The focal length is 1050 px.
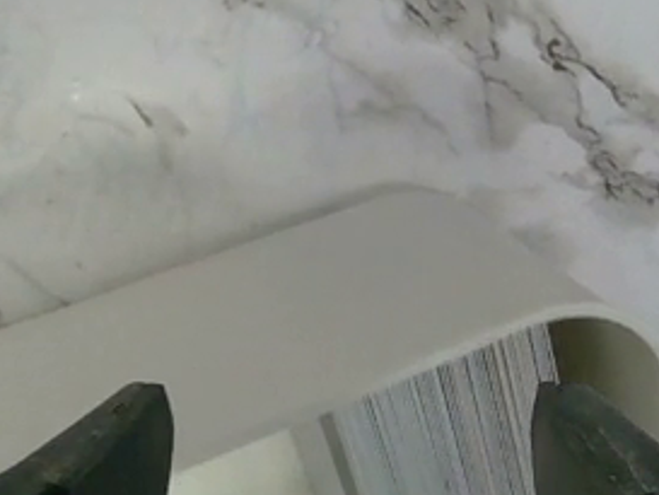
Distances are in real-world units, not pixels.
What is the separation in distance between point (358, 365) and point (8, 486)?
10.2 centimetres

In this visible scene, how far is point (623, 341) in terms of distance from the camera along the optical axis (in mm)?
223

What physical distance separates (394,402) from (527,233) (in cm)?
8.2

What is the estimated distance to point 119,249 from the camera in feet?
0.811

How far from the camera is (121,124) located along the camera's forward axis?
0.776ft

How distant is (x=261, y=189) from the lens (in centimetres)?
25.3

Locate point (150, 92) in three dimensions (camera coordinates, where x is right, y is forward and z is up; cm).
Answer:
(-3.9, 23.6, 3.4)

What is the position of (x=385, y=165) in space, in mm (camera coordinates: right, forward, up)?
(14, 262, 20)

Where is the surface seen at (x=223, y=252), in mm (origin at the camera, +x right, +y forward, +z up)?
(-25, 252, -1)

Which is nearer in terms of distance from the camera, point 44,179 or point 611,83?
point 44,179

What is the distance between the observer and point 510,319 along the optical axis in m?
0.200

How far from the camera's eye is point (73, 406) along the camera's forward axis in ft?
0.681

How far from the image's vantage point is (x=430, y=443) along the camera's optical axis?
230 mm

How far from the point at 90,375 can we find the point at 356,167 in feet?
0.273

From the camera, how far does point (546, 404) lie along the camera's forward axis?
14.4 cm

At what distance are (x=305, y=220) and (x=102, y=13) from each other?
0.069 metres

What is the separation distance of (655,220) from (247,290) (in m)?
0.131

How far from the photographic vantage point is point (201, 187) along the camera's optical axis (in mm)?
249

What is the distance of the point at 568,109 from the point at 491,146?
2.4 cm
